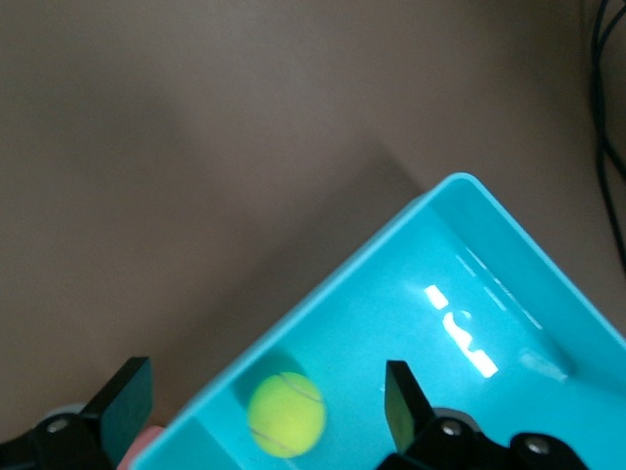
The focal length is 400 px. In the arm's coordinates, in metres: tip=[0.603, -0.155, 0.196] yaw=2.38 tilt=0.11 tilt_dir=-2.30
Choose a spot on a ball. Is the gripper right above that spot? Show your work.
Ball: at (286, 414)
Going straight down, the gripper lands at: (284, 289)
Gap right in the picture ≈ 0.001 m
Gap up in the picture ≈ -0.096 m
Picture right, in the arm's axes = (cos(yaw), sin(yaw)) = (cos(2.38), sin(2.38)) = (-0.724, 0.690)
Picture up, in the arm's axes = (-sin(yaw), cos(yaw)) = (-0.690, -0.724)
Move = gap right × picture right + gap up × picture up = 0.001 × (-0.724, 0.690) + (-0.096) × (-0.690, -0.724) = (0.066, 0.070) m
New position = tip + move = (0.603, -0.155) + (0.066, 0.070) = (0.669, -0.085) m
Length of the move = √(0.066² + 0.070²) = 0.096 m
Lined up (within 0.02 m)? 0.096 ≥ 0.02, so no
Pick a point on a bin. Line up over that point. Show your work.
Bin: at (368, 274)
Going straight down, the gripper lands at: (284, 289)
Gap right in the picture ≈ 0.075 m
Gap up in the picture ≈ 0.012 m
Picture right, in the arm's axes = (cos(yaw), sin(yaw)) = (cos(2.38), sin(2.38)) = (-0.724, 0.690)
Picture up, in the arm's axes = (-sin(yaw), cos(yaw)) = (-0.690, -0.724)
Move = gap right × picture right + gap up × picture up = 0.075 × (-0.724, 0.690) + 0.012 × (-0.690, -0.724) = (-0.063, 0.043) m
New position = tip + move = (0.603, -0.155) + (-0.063, 0.043) = (0.540, -0.112) m
Length of the move = √((-0.063)² + 0.043²) = 0.076 m
Lined up to begin with (within 0.02 m)? 0.076 ≥ 0.02, so no
